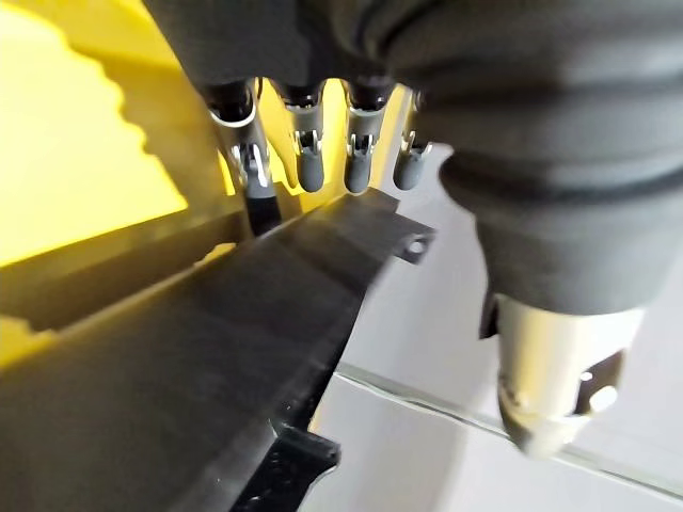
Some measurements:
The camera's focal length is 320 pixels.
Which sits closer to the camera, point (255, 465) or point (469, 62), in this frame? Closer: point (469, 62)
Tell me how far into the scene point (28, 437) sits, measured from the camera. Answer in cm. I'd say 6.1 cm.
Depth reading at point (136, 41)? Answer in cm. Maybe 7.9 cm.
